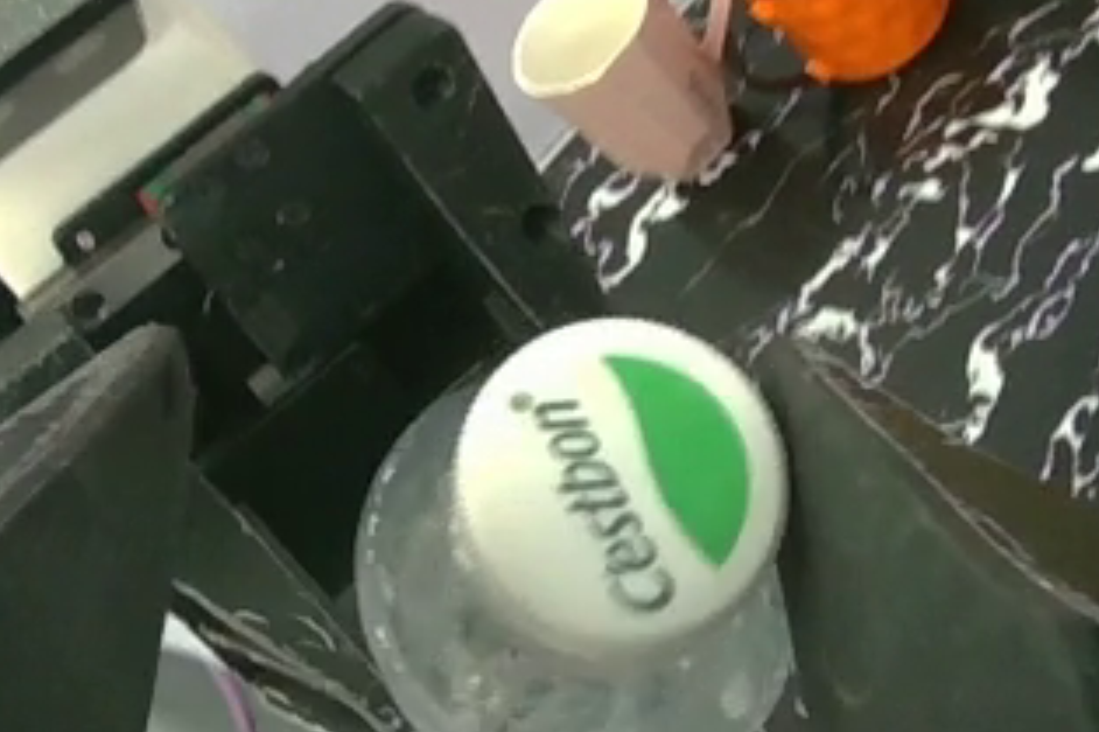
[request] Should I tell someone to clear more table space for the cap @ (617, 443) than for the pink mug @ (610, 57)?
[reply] No
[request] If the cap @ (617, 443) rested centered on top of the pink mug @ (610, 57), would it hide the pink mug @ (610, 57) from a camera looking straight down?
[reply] No
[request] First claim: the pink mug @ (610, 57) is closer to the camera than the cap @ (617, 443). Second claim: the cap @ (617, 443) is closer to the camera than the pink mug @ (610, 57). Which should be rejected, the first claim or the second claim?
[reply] The first claim
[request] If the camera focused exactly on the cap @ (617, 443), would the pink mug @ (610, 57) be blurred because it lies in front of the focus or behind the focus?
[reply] Behind the focus
